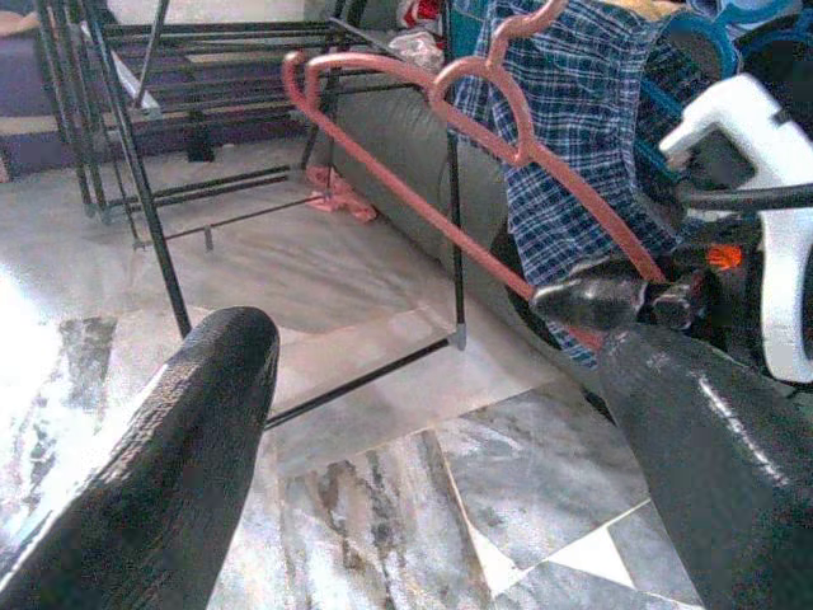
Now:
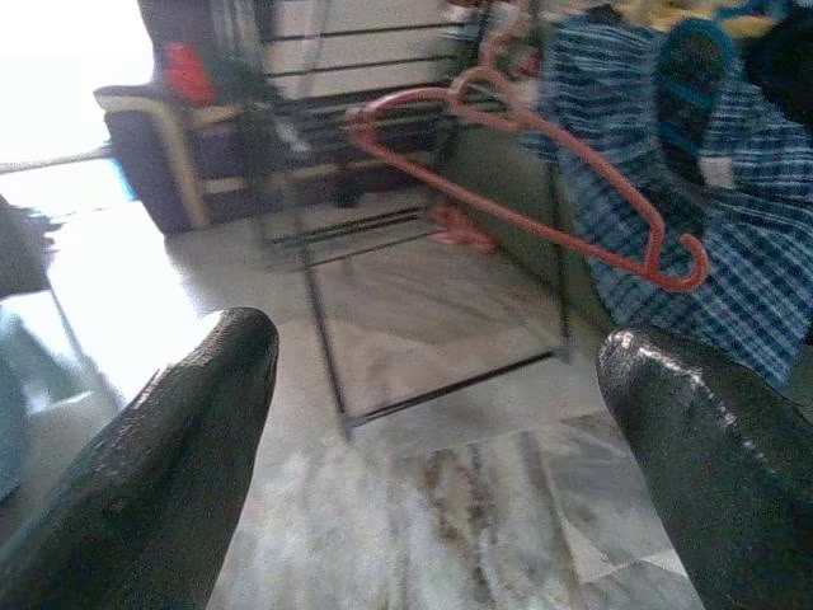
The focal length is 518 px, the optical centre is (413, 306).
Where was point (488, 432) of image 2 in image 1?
[386, 436]
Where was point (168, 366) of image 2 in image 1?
on the gripper
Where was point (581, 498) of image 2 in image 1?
[485, 501]
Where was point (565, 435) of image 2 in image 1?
[465, 431]
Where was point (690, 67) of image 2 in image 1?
[673, 71]
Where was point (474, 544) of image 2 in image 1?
[382, 571]
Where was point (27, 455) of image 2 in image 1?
out of view
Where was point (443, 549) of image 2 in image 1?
[349, 582]
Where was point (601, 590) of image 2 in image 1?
[512, 600]
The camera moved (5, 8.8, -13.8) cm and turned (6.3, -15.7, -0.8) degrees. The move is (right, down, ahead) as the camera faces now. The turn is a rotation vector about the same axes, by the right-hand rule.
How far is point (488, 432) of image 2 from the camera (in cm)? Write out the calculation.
Same point in image 1: (386, 436)
Lens distortion: small
Corrected for the turn = (386, 436) rotated by (-6.3, 15.7, 0.8) degrees = (529, 503)
Shift in y = 503 − 432 = 71 px
Pixels from centre = 503 − 306 = 197 px
Depth = (focal length × move down − pixels from centre × move ahead) / shift = (518 × 8.8 − 197 × (-13.8)) / 71 = (4558.4 − (-2718.6)) / 71 = 7277 / 71 = 102.5 cm
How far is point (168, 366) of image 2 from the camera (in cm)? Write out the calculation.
Same point in image 1: it moves with the camera, so can't triangulate
Depth by eye ≈ 7.7 cm
